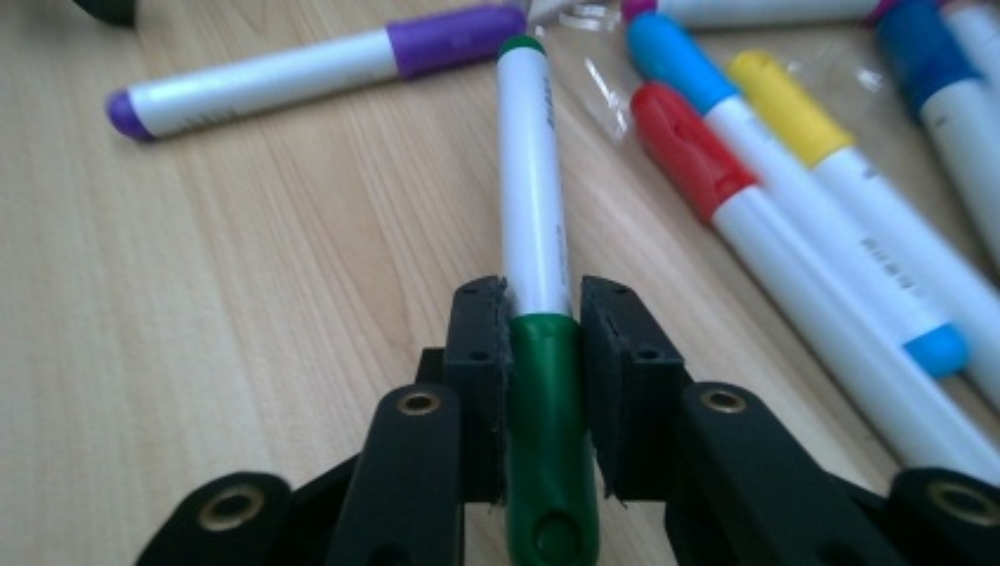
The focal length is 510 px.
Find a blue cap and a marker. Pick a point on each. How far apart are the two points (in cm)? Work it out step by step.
Blue cap: at (670, 60), depth ≈ 15.8 cm
Marker: at (199, 100), depth ≈ 15.6 cm
Gap across the image ≈ 14.6 cm
Depth gap = 15.8 - 15.6 = 0.2 cm
Straight-line distance = √(gap across the image² + depth gap²) = √(14.6² + 0.2²) = 14.6 cm
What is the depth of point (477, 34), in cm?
16.8
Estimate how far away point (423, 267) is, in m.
0.142
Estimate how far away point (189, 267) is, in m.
0.142
